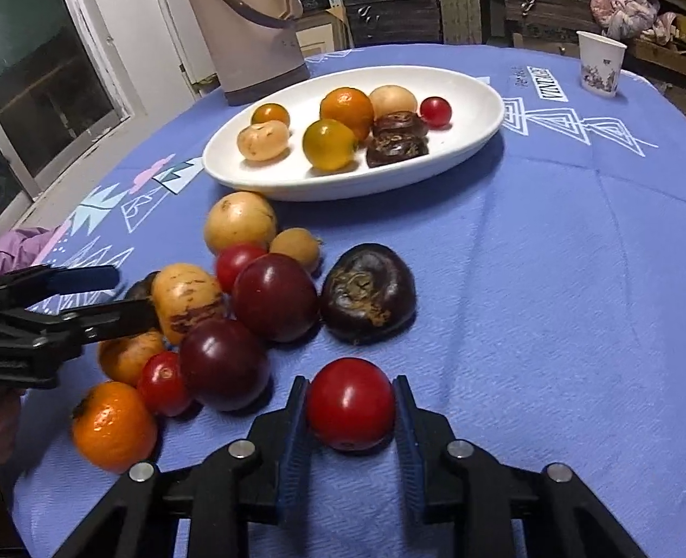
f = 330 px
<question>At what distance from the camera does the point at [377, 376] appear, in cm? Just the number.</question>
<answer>10.8</answer>
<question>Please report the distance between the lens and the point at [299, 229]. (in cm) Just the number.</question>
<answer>17.5</answer>
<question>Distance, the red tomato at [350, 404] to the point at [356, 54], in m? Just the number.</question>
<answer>0.651</answer>
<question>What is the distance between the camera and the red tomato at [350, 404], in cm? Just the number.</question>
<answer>9.9</answer>
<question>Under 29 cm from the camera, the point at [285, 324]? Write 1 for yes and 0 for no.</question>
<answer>1</answer>
